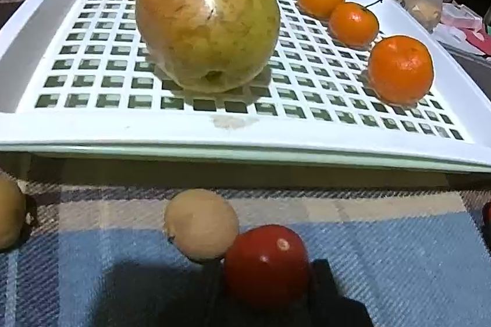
Scrolling through this picture from its lower end, which of the tomato @ [268, 259] or the large yellow fruit @ [206, 7] do you come across first?
the tomato

Which of the tomato @ [268, 259] or the large yellow fruit @ [206, 7] would a compact lightbox less easily hold for photographing?
the large yellow fruit

